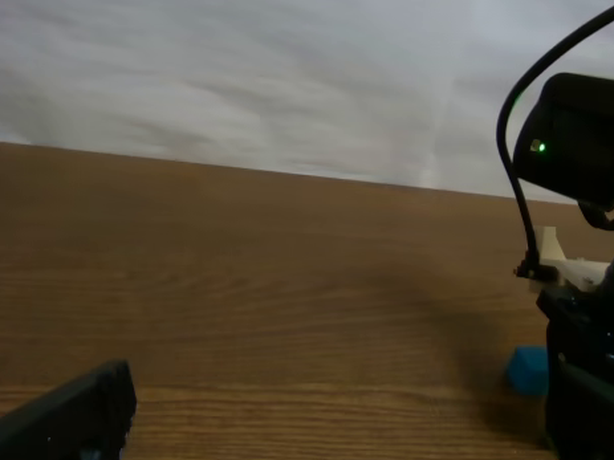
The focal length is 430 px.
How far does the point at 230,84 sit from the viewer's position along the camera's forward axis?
0.569 metres

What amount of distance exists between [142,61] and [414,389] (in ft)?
1.619

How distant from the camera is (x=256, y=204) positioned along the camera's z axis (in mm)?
539

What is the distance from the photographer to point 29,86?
1.827ft

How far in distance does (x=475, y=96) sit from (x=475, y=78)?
0.024 m

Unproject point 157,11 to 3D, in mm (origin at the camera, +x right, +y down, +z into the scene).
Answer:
(-177, -260, 522)

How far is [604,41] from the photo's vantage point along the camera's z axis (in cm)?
56.5

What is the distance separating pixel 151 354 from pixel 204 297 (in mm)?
73

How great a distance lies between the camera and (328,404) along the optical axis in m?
0.301

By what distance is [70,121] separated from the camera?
58.1 cm

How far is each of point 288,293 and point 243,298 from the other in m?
0.042

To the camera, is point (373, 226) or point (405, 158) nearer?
point (373, 226)

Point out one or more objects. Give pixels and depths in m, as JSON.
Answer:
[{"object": "blue cube", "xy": [529, 370], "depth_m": 0.321}, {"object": "pale wall", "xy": [252, 72], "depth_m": 0.563}]

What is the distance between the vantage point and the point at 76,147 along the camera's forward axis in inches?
23.59

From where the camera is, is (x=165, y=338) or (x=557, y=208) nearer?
(x=165, y=338)

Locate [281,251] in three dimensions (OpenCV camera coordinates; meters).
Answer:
(-0.026, 0.023, 0.458)

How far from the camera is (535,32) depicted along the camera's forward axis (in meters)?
0.556

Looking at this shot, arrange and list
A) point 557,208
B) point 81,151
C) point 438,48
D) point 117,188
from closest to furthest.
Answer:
point 117,188 < point 438,48 < point 81,151 < point 557,208
